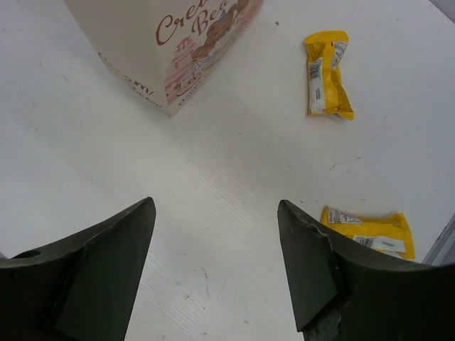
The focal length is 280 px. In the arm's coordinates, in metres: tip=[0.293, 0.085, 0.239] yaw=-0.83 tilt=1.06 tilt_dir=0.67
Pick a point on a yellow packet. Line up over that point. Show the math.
Yellow packet: pixel (325, 46)
Going straight down, the gripper lands at: (201, 214)
Offset right in the image: about 0.168 m
Offset up in the image: about 0.235 m
Image right, in the arm's axes = (cos(yaw), sin(yaw)) = (cos(-0.83), sin(-0.83)) = (0.675, -0.738)
Image up, in the arm's axes = (-sin(yaw), cos(yaw)) = (0.738, 0.675)
Move = offset right * image right + offset up * image up = 0.168 * (0.675, -0.738) + 0.235 * (0.738, 0.675) = (0.287, 0.035) m
Goal = tip + move = (0.293, 0.085) + (0.287, 0.035) = (0.580, 0.120) m
Distance to move = sqrt(0.287^2 + 0.035^2) = 0.289 m
Lined up before the move (within 0.02 m)? 0.289 >= 0.02, so no
